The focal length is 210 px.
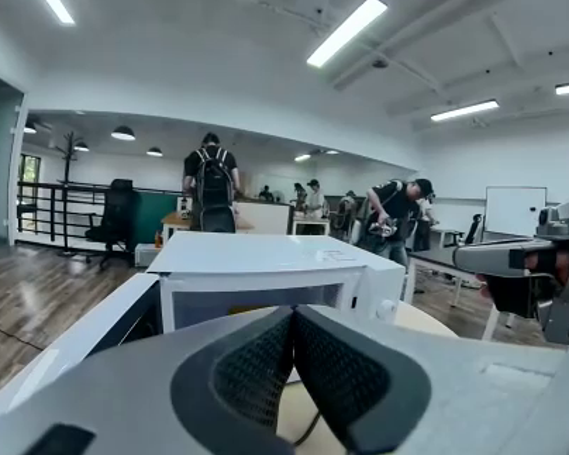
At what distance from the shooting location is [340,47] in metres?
1.781

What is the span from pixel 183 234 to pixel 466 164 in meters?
5.850

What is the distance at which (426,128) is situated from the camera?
446.6 cm

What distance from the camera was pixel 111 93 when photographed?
2314 mm

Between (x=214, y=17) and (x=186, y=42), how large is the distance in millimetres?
631

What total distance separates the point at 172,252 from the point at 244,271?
146 millimetres

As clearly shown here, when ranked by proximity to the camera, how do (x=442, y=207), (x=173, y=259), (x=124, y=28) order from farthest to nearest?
(x=442, y=207) > (x=124, y=28) > (x=173, y=259)

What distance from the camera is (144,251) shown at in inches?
97.80

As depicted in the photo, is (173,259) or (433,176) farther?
(433,176)

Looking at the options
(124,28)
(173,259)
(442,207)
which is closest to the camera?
(173,259)

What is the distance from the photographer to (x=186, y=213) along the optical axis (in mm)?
2630

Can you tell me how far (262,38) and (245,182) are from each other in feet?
10.679

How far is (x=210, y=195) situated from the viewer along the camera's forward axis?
1.899m

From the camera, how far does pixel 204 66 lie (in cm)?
270.1

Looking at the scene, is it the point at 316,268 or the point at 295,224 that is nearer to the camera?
the point at 316,268

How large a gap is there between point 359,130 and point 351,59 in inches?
56.59

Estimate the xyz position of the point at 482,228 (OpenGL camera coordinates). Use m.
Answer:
(4.172, -0.165, -3.514)

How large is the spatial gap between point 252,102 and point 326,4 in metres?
1.823

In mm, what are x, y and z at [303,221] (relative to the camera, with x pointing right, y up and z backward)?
(376, 107, -4205)

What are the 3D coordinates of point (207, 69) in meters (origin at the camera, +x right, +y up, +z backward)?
(-1.259, 2.455, -2.726)

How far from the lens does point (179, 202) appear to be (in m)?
2.891

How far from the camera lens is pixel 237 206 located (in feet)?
10.958

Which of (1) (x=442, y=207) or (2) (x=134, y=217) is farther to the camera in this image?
(1) (x=442, y=207)
